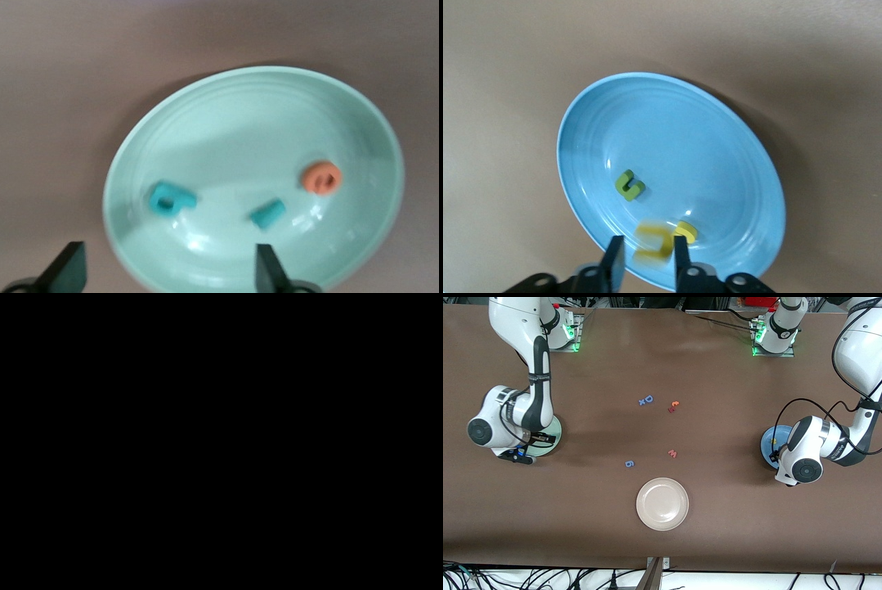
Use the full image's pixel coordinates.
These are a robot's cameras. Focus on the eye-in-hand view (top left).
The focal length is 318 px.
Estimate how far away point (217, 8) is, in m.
0.180
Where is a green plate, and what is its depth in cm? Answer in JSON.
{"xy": [217, 129], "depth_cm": 20.7}
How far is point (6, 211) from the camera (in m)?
0.234
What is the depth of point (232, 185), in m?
0.228
